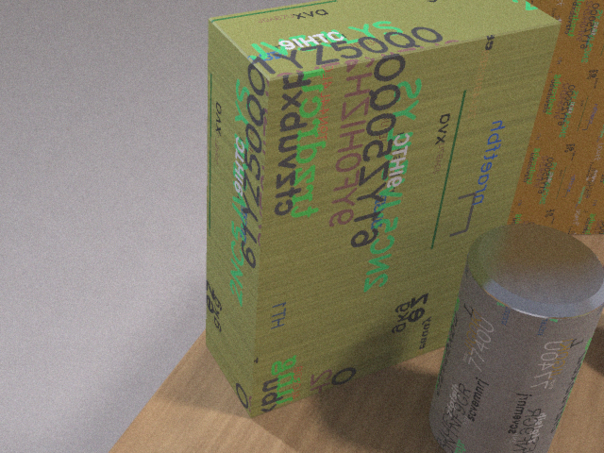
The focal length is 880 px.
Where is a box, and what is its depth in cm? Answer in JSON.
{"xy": [357, 178], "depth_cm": 40.9}
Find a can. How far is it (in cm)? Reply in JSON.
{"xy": [515, 340], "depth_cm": 39.8}
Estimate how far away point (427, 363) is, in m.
0.52
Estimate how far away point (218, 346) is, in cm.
49.8
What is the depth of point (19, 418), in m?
1.37
